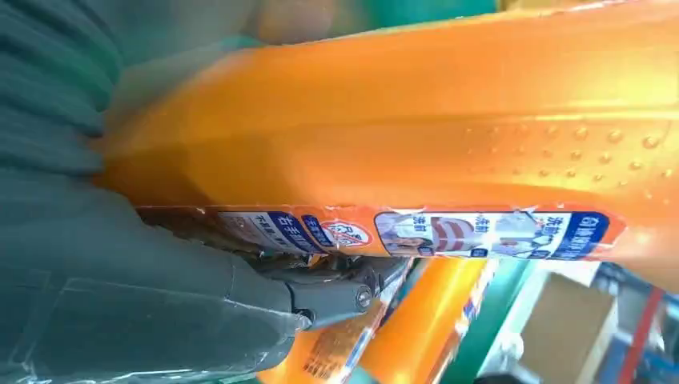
the surface at 497,366 depth from viewpoint = 67 cm
line length the surface at 431,349 to the surface at 415,335 = 2 cm
the surface at 415,335 z-depth = 32 cm
the surface at 431,349 camera distance = 32 cm
